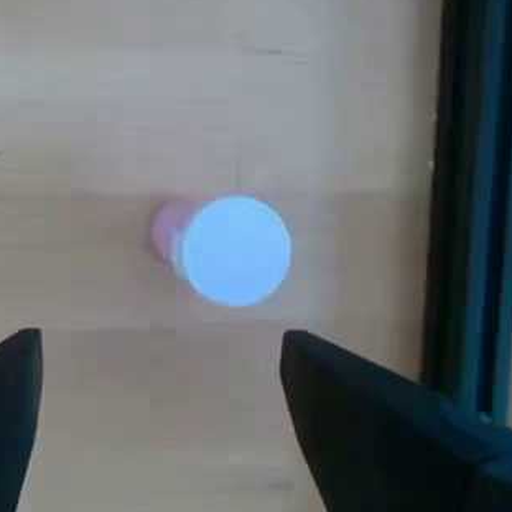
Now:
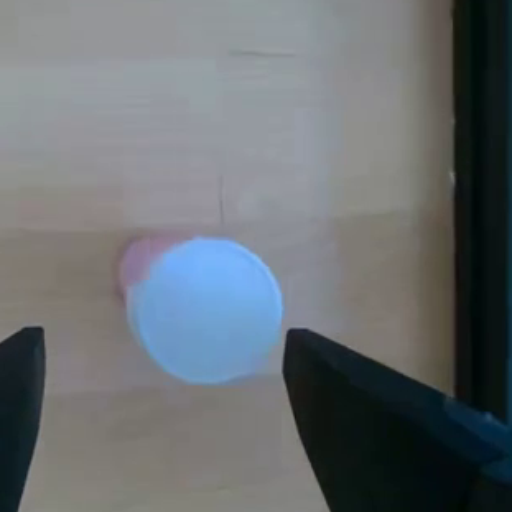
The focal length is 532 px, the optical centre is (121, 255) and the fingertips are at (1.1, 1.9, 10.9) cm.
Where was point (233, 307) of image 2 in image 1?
[255, 249]
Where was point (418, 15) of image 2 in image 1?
[411, 26]
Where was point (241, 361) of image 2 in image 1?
[263, 291]
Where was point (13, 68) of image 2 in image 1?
[68, 52]
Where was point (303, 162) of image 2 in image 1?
[308, 145]
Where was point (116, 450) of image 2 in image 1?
[133, 379]
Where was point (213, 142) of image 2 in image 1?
[232, 123]
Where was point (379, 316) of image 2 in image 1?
[364, 279]
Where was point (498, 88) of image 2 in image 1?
[472, 93]
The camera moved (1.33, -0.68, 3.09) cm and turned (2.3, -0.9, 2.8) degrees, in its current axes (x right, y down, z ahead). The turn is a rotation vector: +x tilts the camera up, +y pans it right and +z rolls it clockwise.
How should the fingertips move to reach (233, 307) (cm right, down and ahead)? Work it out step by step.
In image 1: (255, 249)
Lens distortion: small
Corrected for the turn = (255, 249) rotated by (-2.3, 0.9, -2.8) degrees = (264, 264)
Parallax in y = 264 - 307 = -43 px
Pixels from centre = 264 - 255 = 9 px
Depth = (focal length · move down - pixels from centre · move ahead) / parallax = (532 · (-0.68) - 9 · 3.09) / (-43) = (-361.76 - 27.81) / (-43) = -389.57 / (-43) = 9.1 cm
Right of the camera = (x - centre x) · depth / focal length = (233 - 121) · 9.1 / 532 = 1.9 cm
Down from the camera = (y - centre y) · depth / focal length = (307 - 255) · 9.1 / 532 = 0.9 cm
From the fingertips = (right, down, depth) - fingertips = (1.9, 0.9, 9.1) - (1.1, 1.9, 10.9) = (0.8, -1.0, -1.8) cm
Between the fingers? maybe
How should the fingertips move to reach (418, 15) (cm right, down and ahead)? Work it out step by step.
In image 1: (411, 26)
Lens distortion: small
Corrected for the turn = (411, 26) rotated by (-2.3, 0.9, -2.8) degrees = (406, 35)
Parallax in y = 35 - 15 = 20 px
Pixels from centre = 35 - 255 = -220 px
Depth = (focal length · move down - pixels from centre · move ahead) / parallax = (532 · (-0.68) - (-220) · 3.09) / 20 = (-361.76 - (-679.8)) / 20 = 318.04 / 20 = 15.9 cm
Right of the camera ≈ 9.0 cm
Down from the camera ≈ -7.3 cm
From the fingertips = (right, down, depth) - fingertips = (9.0, -7.3, 15.9) - (1.1, 1.9, 10.9) = (7.9, -9.2, 5.0) cm
Between the fingers? no
